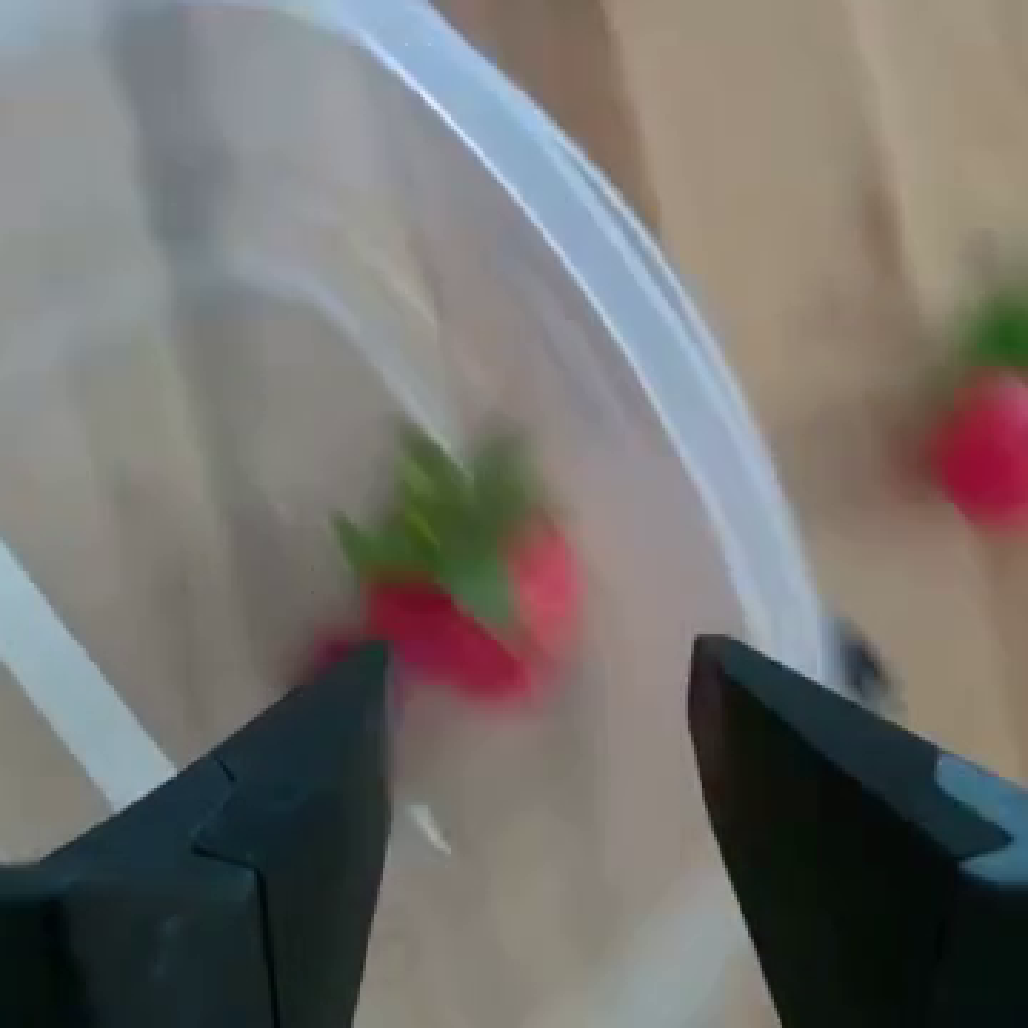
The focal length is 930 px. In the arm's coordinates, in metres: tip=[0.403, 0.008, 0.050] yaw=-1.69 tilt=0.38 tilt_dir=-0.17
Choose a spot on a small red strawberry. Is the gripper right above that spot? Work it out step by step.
Small red strawberry: pixel (1012, 455)
Spot straight below the gripper: (530, 636)
Gap right in the picture ≈ 0.080 m
Gap up in the picture ≈ 0.030 m
Picture right, in the arm's axes = (cos(yaw), sin(yaw)) = (cos(-1.69), sin(-1.69)) = (-0.119, -0.993)
Picture up, in the arm's axes = (-sin(yaw), cos(yaw)) = (0.993, -0.119)
Move = gap right * picture right + gap up * picture up = 0.080 * (-0.119, -0.993) + 0.030 * (0.993, -0.119) = (0.020, -0.083) m
Goal = tip + move = (0.403, 0.008) + (0.020, -0.083) = (0.423, -0.075) m
Distance to move = sqrt(0.020^2 + (-0.083)^2) = 0.085 m
Lined up (within 0.02 m)? 0.085 >= 0.02, so no
